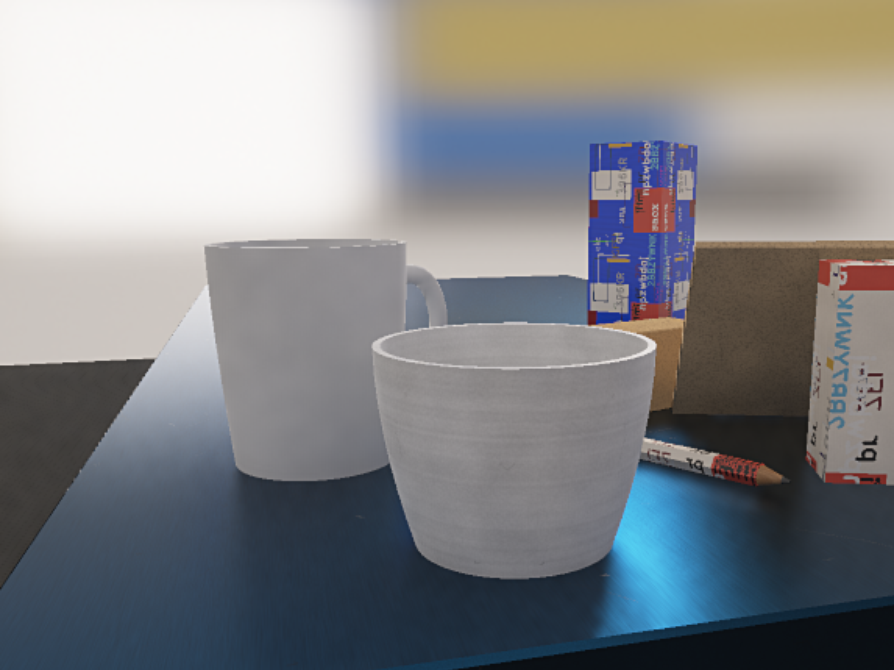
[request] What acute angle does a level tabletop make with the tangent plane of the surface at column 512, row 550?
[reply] about 74 deg
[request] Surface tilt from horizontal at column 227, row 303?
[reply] about 87 deg
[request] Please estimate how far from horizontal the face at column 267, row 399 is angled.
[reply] about 85 deg
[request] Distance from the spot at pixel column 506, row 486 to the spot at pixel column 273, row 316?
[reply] about 14.6 centimeters
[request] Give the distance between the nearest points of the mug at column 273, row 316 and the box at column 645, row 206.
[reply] about 28.9 centimeters
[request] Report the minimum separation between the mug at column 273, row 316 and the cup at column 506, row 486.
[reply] about 4.5 centimeters
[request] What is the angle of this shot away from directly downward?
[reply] about 81 deg
